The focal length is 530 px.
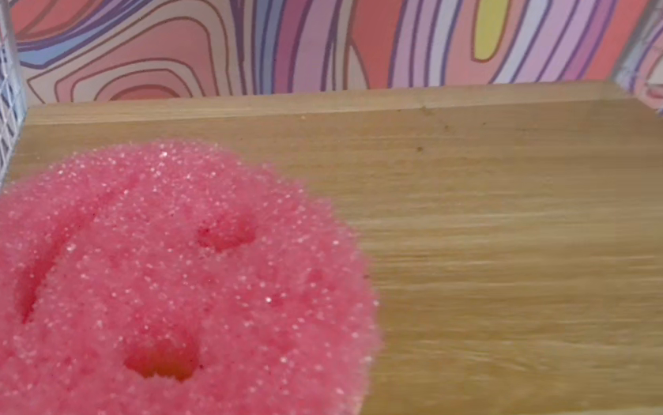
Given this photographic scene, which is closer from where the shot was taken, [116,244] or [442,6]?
[116,244]

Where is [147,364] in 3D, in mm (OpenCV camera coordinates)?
(-37, 29, 99)

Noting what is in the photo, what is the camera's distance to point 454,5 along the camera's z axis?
50.6cm

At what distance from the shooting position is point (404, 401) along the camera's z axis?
144 millimetres

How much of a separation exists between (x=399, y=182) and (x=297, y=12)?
0.956 feet

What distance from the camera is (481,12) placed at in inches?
20.35

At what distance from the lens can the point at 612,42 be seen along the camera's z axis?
57.2cm

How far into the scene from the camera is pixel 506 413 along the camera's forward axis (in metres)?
0.148

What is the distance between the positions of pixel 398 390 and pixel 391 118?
14.2 cm

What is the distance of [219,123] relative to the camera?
9.46 inches

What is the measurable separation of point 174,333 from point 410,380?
0.073m

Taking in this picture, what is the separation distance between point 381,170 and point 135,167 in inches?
4.56

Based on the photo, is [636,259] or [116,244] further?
[636,259]

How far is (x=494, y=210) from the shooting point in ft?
0.711

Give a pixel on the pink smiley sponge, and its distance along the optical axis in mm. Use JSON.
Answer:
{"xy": [148, 327], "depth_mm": 100}

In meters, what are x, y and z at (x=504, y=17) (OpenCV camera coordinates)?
(0.136, -0.148, 0.526)

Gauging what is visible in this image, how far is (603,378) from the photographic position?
163mm

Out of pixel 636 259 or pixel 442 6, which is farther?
pixel 442 6
